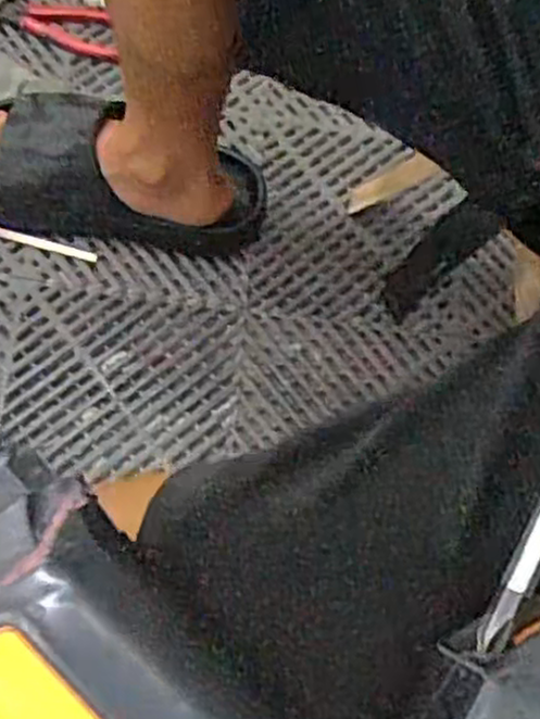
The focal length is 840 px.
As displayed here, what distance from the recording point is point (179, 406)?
0.733 metres

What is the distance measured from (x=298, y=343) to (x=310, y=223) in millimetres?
120

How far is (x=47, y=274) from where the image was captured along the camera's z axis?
2.430 ft

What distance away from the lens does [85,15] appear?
0.807 m

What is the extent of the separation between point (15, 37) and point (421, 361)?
19.78 inches

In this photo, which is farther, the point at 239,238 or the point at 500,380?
the point at 239,238

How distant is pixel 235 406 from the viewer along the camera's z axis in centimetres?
73.9

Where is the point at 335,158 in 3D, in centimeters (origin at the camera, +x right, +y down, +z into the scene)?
(6.3, -19.6, 81.7)

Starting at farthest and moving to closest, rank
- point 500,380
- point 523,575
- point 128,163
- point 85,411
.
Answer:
point 85,411 → point 128,163 → point 500,380 → point 523,575

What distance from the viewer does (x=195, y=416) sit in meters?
0.733

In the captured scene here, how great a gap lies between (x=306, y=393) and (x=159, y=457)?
0.143 m

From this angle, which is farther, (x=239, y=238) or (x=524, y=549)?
(x=239, y=238)

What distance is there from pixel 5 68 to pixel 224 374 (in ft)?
1.212

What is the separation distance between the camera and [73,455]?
70.5 cm

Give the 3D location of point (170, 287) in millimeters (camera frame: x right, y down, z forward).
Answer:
(-91, -66, 756)

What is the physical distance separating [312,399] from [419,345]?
0.110 m

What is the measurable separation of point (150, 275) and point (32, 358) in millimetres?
131

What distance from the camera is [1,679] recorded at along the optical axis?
0.175m

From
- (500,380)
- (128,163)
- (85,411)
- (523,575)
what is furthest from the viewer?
(85,411)

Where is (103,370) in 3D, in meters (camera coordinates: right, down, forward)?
(-0.146, 0.010, 0.729)

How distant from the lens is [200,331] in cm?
75.0

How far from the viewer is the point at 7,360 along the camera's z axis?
0.716 metres
